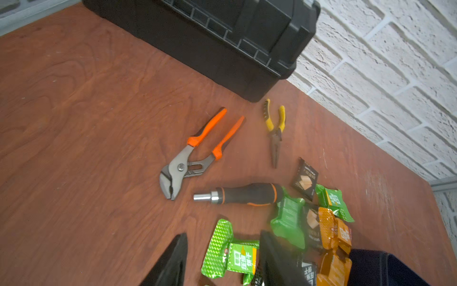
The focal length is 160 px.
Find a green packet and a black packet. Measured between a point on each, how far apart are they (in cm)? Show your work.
Green packet: at (230, 253), depth ≈ 22.1 cm
Black packet: at (305, 179), depth ≈ 33.4 cm
Gap across the image ≈ 17.6 cm
Depth gap = 33.4 − 22.1 = 11.3 cm
Total distance = √(gap across the image² + depth gap²) = √(17.6² + 11.3²) = 20.9 cm
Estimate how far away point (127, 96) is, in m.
0.273
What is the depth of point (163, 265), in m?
0.066
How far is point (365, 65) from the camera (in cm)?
41.5
